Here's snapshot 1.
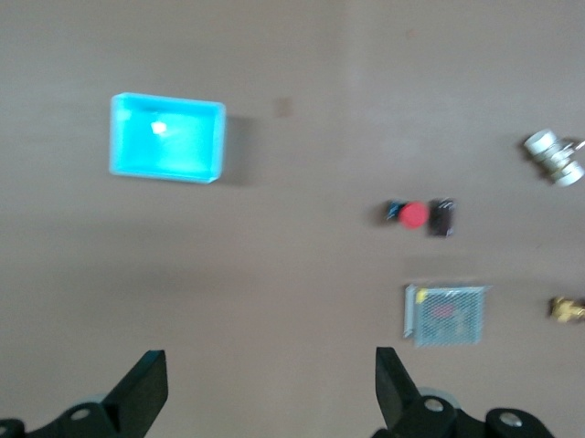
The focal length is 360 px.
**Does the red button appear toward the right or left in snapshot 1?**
right

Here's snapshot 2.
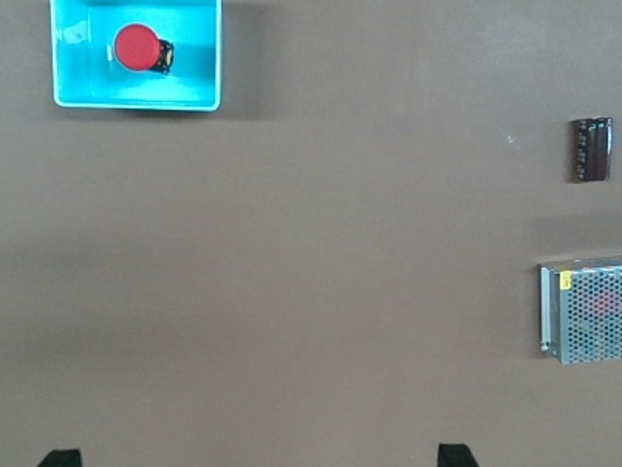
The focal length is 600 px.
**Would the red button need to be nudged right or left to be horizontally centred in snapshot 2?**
right

